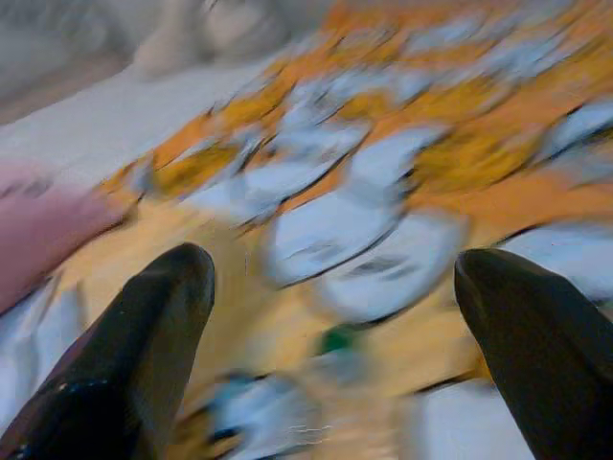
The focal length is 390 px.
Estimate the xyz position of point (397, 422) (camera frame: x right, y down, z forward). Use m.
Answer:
(0.048, 0.102, 0.203)

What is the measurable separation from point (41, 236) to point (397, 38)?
2.505 feet

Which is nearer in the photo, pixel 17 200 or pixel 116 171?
pixel 17 200

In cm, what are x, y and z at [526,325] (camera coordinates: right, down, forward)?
(4.2, 1.9, 7.3)

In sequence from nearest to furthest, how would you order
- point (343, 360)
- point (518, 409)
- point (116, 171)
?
point (518, 409), point (343, 360), point (116, 171)

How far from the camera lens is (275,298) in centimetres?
29.5

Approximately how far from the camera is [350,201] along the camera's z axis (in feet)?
1.25

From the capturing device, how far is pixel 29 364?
20.5cm

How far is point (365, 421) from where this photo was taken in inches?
8.12

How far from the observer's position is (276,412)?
218 mm

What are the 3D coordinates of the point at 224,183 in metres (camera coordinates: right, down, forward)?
(-0.101, -0.053, 0.478)

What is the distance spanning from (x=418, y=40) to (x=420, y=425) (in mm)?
790

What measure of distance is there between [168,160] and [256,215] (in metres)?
0.25

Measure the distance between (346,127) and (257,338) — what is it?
1.146 feet

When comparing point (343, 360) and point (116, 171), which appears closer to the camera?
point (343, 360)

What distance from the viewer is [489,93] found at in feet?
1.70

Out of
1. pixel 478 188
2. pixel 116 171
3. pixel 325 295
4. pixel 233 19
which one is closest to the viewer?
pixel 325 295

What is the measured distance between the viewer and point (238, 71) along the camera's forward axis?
3.022ft

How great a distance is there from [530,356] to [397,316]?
7.32 inches

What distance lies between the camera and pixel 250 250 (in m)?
0.36

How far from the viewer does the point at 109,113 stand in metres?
0.90

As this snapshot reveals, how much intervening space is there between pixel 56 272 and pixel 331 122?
38.7 centimetres

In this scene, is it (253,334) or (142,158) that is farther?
(142,158)
